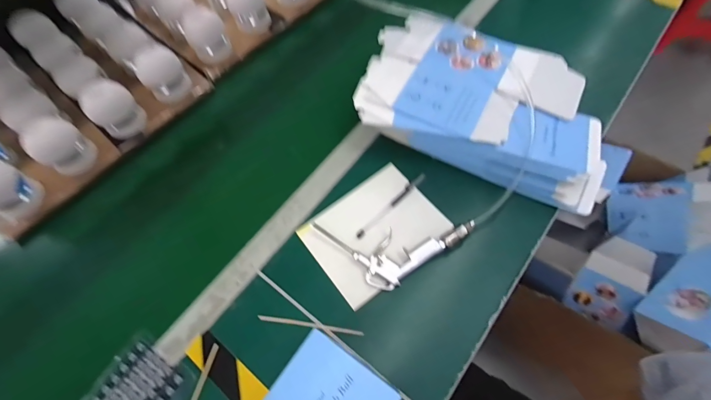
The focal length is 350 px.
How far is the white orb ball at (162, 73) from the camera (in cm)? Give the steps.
Edges: (140, 52), (182, 98)
Real size across the line of sight ≈ 11.5 cm
Size in pixels = sqrt((182 - 140)^2 + (98 - 52)^2) = 62 px
Depth = focal length * real size / size in pixels = 350 * 11.5 / 62 = 64.9 cm
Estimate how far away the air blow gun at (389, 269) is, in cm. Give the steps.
Edges: (311, 226), (473, 224)
Real size across the line of sight ≈ 22.8 cm
Size in pixels = sqrt((473 - 311)^2 + (226 - 224)^2) = 162 px
Depth = focal length * real size / size in pixels = 350 * 22.8 / 162 = 49.3 cm
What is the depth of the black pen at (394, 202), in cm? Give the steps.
Edges: (356, 238), (424, 174)
Real size across the line of sight ≈ 14.2 cm
Size in pixels = sqrt((424 - 356)^2 + (238 - 174)^2) = 93 px
Depth = focal length * real size / size in pixels = 350 * 14.2 / 93 = 53.4 cm
